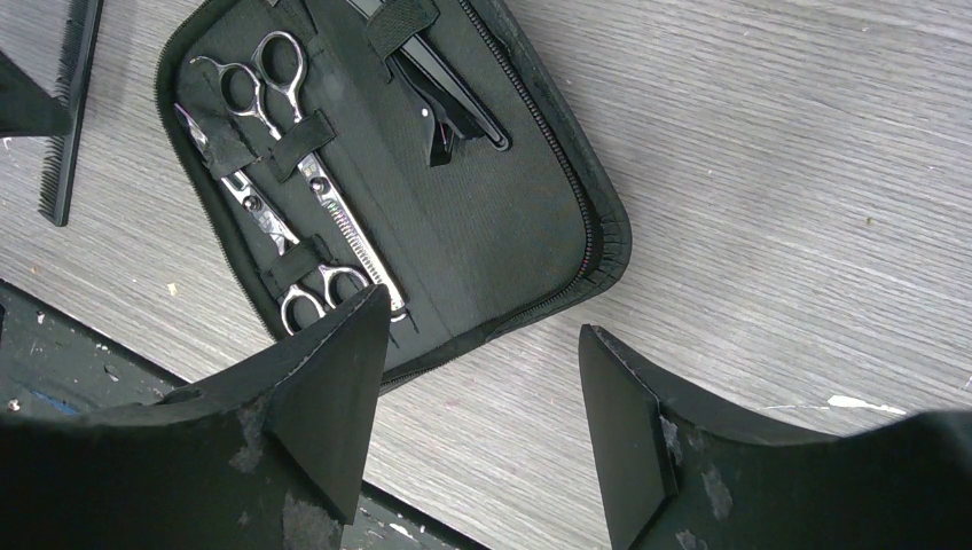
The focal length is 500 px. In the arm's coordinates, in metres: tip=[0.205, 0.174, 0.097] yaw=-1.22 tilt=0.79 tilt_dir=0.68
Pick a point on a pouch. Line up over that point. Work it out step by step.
Pouch: pixel (498, 229)
Going straight down, the gripper lands at: (529, 295)
Gap right in the picture ≈ -0.014 m
Gap up in the picture ≈ 0.028 m
Picture right, in the arm's axes = (cos(yaw), sin(yaw)) = (cos(-1.22), sin(-1.22)) = (0.344, -0.939)
Picture up, in the arm's axes = (-sin(yaw), cos(yaw)) = (0.939, 0.344)
Move = gap right × picture right + gap up × picture up = -0.014 × (0.344, -0.939) + 0.028 × (0.939, 0.344) = (0.021, 0.023) m
Goal = tip + move = (0.205, 0.174) + (0.021, 0.023) = (0.226, 0.197) m
Length of the move = √(0.021² + 0.023²) = 0.031 m
Already lined up (within 0.02 m)? 0.031 ≥ 0.02, so no
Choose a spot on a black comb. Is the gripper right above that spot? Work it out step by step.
Black comb: pixel (76, 69)
Going straight down, the gripper lands at: (529, 295)
Gap right in the picture ≈ -0.275 m
Gap up in the picture ≈ 0.115 m
Picture right, in the arm's axes = (cos(yaw), sin(yaw)) = (cos(-1.22), sin(-1.22)) = (0.344, -0.939)
Picture up, in the arm's axes = (-sin(yaw), cos(yaw)) = (0.939, 0.344)
Move = gap right × picture right + gap up × picture up = -0.275 × (0.344, -0.939) + 0.115 × (0.939, 0.344) = (0.013, 0.298) m
Goal = tip + move = (0.205, 0.174) + (0.013, 0.298) = (0.218, 0.472) m
Length of the move = √(0.013² + 0.298²) = 0.298 m
Lined up (within 0.02 m)? 0.298 ≥ 0.02, so no
